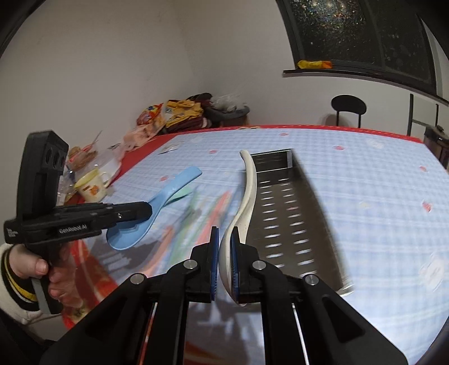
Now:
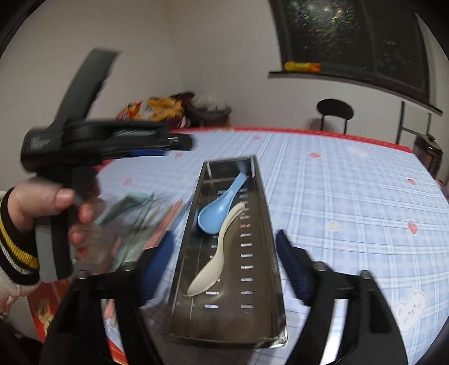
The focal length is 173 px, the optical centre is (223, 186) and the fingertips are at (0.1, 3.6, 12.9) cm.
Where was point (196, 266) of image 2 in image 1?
[259, 245]
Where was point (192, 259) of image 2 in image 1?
[257, 240]
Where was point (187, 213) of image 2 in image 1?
[236, 201]
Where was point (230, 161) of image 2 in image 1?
[270, 153]
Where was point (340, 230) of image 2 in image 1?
[369, 208]
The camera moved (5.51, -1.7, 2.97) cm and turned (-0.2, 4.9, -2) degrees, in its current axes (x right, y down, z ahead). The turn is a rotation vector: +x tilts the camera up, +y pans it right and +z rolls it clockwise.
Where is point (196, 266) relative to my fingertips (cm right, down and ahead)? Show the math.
Match in image 1: (259, 245)
Lens distortion: too large to triangulate
Depth by eye ≈ 18.3 cm
Right of the camera ≈ -3.1 cm
Down from the camera ≈ 9.2 cm
From the fingertips = (right, down, depth) - fingertips = (-3.1, 9.2, 18.3) - (0.1, 3.6, 12.9) = (-3.2, 5.6, 5.4) cm
Between the fingers? no
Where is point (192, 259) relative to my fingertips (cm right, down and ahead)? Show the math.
Match in image 1: (257, 240)
Lens distortion: too large to triangulate
Depth by eye ≈ 17.7 cm
Right of the camera ≈ -3.4 cm
Down from the camera ≈ 8.0 cm
From the fingertips = (right, down, depth) - fingertips = (-3.4, 8.0, 17.7) - (0.1, 3.6, 12.9) = (-3.5, 4.4, 4.8) cm
Between the fingers? no
